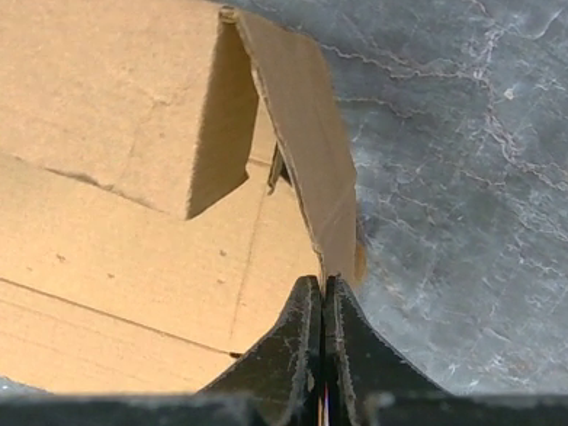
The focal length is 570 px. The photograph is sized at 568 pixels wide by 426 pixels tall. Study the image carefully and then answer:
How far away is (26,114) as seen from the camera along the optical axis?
0.14 meters

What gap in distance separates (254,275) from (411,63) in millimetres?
104

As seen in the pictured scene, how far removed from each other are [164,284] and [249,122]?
4.42 inches

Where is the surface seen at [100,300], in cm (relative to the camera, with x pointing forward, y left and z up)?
(25.8, 8.1, -3.9)

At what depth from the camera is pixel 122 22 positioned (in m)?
0.13

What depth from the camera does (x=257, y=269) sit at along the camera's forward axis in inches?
9.21

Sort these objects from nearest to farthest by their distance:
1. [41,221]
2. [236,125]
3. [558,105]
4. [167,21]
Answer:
[167,21], [236,125], [558,105], [41,221]

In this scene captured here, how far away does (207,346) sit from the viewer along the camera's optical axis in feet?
0.82

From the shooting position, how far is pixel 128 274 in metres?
0.25

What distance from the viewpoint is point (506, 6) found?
19.6 centimetres

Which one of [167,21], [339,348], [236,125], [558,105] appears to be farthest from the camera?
[558,105]

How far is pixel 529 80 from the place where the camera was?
0.663ft

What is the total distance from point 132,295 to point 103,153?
12.7 cm

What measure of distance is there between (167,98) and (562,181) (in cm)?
15.6

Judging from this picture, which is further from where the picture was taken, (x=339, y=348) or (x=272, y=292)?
(x=272, y=292)

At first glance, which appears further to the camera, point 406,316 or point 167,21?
point 406,316

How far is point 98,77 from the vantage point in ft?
0.44

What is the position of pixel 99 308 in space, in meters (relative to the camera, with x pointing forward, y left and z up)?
(0.260, 0.082, -0.043)

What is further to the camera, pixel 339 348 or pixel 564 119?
pixel 564 119

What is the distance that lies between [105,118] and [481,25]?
13.7 centimetres

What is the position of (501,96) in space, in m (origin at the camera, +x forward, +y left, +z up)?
(0.206, -0.081, 0.043)

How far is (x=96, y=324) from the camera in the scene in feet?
0.86

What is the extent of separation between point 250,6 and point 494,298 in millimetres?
152
